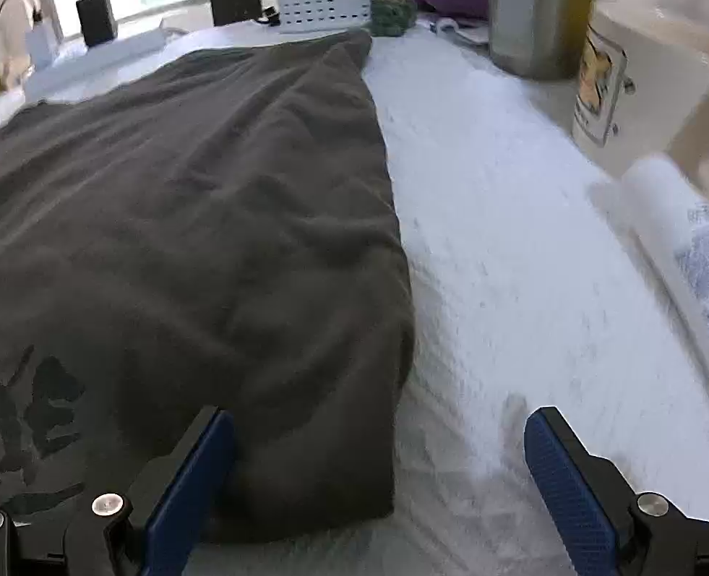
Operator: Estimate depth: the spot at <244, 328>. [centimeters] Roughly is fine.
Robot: 14 centimeters
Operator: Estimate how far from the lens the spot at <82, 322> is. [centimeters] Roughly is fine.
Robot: 14 centimeters
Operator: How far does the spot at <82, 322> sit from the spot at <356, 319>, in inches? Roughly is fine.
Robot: 4 inches
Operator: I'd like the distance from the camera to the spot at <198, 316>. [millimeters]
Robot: 139 millimeters
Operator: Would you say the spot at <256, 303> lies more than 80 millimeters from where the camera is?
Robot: yep
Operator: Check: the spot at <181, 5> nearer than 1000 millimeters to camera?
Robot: nope
